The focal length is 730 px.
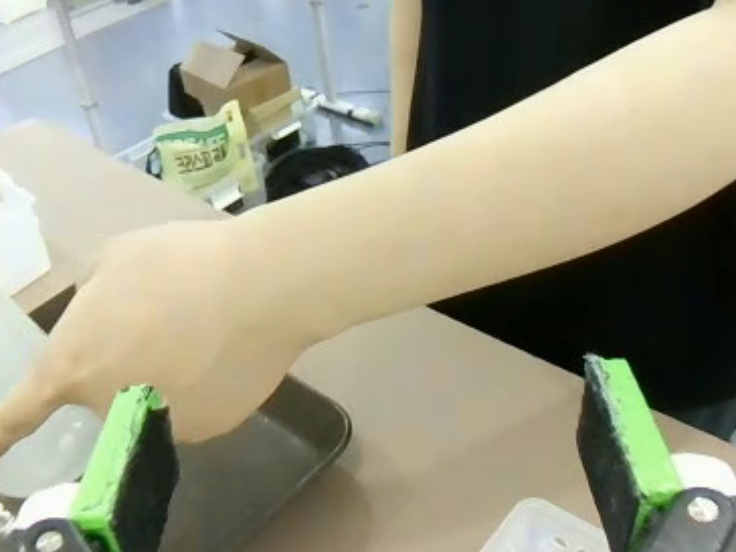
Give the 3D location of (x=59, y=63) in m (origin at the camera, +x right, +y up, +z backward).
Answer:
(-1.740, 1.172, -3.751)

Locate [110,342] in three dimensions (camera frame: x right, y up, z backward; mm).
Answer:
(-90, -24, -247)

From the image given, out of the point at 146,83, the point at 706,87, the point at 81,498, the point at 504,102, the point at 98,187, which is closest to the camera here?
the point at 81,498

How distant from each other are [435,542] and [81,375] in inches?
8.68

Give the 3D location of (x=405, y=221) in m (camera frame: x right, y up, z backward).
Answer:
(0.013, 0.019, -0.253)

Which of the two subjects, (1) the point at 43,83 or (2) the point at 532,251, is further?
(1) the point at 43,83

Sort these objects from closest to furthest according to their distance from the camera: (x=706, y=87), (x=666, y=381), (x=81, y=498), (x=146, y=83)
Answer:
(x=81, y=498), (x=706, y=87), (x=666, y=381), (x=146, y=83)

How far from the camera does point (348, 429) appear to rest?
41.5 cm

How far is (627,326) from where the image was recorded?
0.497 metres

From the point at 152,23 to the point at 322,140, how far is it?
213.0cm

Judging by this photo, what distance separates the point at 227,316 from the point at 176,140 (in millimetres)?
1888

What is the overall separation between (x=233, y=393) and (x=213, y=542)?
17.6 centimetres

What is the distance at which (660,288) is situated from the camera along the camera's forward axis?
468 mm

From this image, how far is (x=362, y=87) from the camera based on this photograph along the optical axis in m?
2.890

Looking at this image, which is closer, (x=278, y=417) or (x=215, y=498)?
(x=215, y=498)

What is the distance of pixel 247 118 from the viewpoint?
2.237 m

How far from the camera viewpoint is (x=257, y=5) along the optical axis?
13.213 ft

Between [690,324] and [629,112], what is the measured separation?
0.902 ft

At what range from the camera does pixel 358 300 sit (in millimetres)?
259

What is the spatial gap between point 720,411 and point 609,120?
0.389 meters

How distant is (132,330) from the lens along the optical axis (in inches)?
9.69

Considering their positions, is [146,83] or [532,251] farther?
[146,83]

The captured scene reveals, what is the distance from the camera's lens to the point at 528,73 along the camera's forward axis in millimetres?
420
